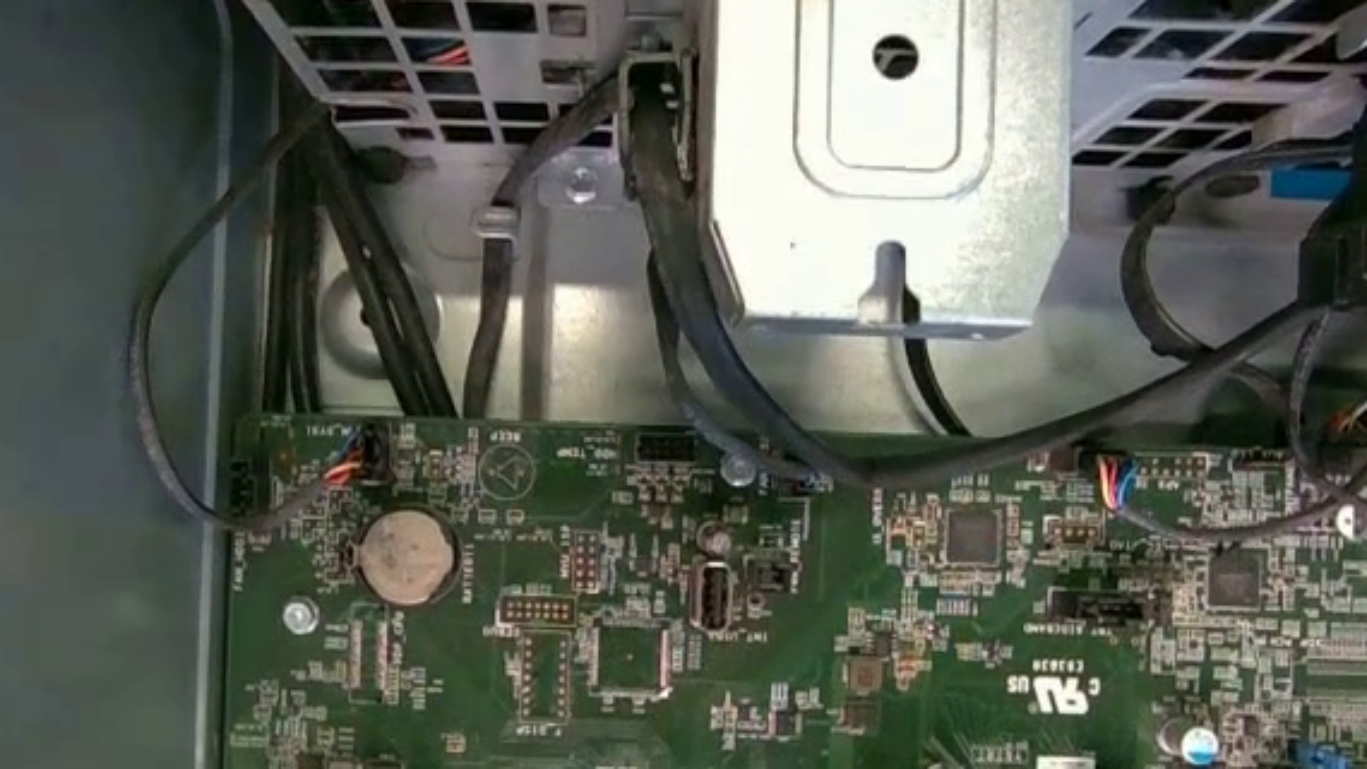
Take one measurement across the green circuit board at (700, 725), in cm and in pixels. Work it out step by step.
True size: about 23.2 cm
Opposite edges: (228, 696), (1285, 762)
Size in the image = sqrt((1285 - 228)^2 + (762 - 696)^2) = 1059 px
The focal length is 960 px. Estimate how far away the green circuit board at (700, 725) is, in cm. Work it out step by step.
Depth = focal length * true size / size in the image = 960 * 23.2 / 1059 = 21.0 cm
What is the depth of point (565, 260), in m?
0.223
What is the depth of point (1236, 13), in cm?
14.6
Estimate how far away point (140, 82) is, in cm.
16.7
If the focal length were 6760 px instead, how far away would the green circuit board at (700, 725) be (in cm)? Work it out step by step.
Depth = focal length * true size / size in the image = 6760 * 23.2 / 1059 = 148.1 cm
